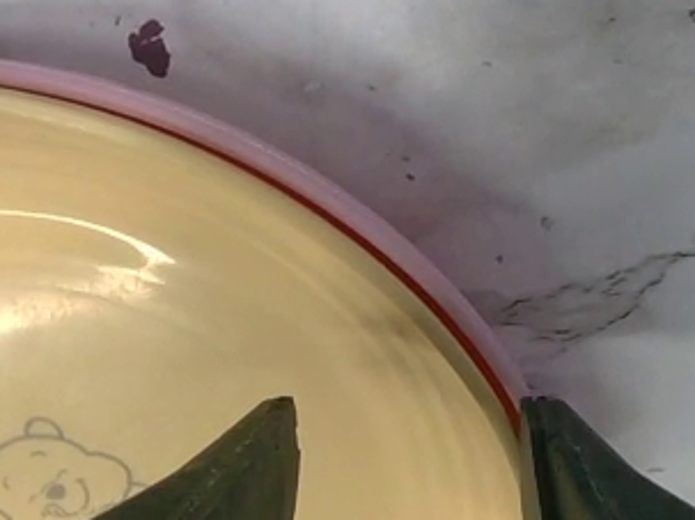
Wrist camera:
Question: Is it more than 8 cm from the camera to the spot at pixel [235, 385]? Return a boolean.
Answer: true

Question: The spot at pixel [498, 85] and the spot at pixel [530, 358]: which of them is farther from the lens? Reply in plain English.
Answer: The spot at pixel [530, 358], it's more distant.

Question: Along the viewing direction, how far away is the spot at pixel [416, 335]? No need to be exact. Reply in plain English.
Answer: The depth is 16 cm.

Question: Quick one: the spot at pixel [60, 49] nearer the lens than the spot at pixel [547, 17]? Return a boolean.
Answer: false

